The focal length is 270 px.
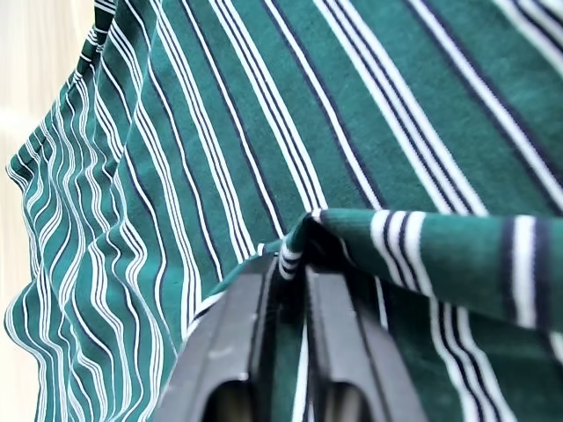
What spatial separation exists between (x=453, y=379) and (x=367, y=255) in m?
0.04

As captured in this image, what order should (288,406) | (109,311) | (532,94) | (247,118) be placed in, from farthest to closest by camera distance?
(109,311) > (247,118) > (288,406) > (532,94)

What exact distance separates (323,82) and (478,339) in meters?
0.10

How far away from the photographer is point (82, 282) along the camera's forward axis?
0.19 meters

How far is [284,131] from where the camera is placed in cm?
10.9

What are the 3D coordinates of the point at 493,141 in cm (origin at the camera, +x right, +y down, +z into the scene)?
(5.8, -2.5, 7.5)

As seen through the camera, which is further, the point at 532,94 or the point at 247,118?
the point at 247,118

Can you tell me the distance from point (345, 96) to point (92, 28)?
8.45 inches

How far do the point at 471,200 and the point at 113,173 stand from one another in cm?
20.9

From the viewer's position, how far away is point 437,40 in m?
0.08

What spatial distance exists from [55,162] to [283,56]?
9.51 inches

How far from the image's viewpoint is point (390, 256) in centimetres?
7.1

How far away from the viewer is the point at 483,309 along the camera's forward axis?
0.06 m

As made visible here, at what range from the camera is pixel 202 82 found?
0.14m

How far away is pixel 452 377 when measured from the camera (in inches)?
2.83

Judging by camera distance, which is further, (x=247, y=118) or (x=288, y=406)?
(x=247, y=118)

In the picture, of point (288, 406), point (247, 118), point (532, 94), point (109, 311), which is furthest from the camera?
point (109, 311)

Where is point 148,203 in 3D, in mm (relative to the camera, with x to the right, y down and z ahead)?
(-80, -16, 156)

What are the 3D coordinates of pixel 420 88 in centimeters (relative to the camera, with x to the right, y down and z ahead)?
(4.3, -4.5, 8.5)

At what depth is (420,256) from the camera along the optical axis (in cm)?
6.6

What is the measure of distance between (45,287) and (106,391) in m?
0.11

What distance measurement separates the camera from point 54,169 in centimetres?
24.0

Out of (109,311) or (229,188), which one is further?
(109,311)
